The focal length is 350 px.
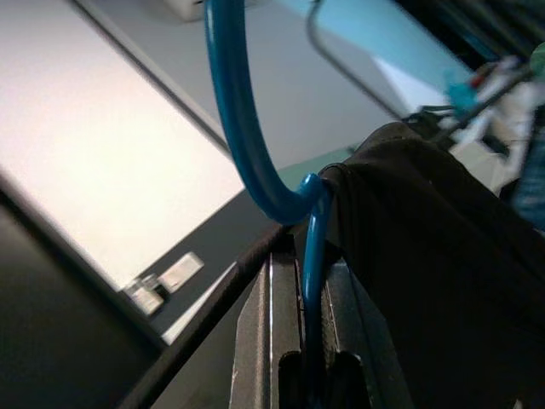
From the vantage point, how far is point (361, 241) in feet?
0.421

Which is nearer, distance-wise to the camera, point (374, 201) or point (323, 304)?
point (323, 304)

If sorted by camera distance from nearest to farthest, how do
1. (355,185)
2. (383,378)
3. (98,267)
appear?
1. (383,378)
2. (355,185)
3. (98,267)

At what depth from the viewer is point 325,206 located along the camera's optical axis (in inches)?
3.26

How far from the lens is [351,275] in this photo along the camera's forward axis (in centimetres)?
8.3

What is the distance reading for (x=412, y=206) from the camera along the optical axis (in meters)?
0.135

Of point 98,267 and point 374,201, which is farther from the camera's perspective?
point 98,267

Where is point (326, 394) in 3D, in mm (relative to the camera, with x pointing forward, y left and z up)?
(65, -11, -38)

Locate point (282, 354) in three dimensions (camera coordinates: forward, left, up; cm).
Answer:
(6.5, -0.2, -3.1)

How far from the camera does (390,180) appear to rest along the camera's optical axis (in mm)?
136

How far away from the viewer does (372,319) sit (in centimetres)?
7.3

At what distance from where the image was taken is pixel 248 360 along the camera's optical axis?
66 millimetres

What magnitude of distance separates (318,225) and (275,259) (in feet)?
0.052

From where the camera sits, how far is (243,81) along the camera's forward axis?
0.062m

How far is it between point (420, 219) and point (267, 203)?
0.293ft

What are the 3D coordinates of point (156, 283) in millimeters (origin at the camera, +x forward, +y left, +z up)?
(1167, 390, -298)

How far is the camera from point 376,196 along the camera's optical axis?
0.443 feet

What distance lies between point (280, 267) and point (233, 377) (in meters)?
0.029

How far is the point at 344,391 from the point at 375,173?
0.291 ft

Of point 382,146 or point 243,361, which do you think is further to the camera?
point 382,146

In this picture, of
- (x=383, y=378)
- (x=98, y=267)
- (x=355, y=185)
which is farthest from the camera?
(x=98, y=267)

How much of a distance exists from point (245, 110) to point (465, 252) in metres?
0.119
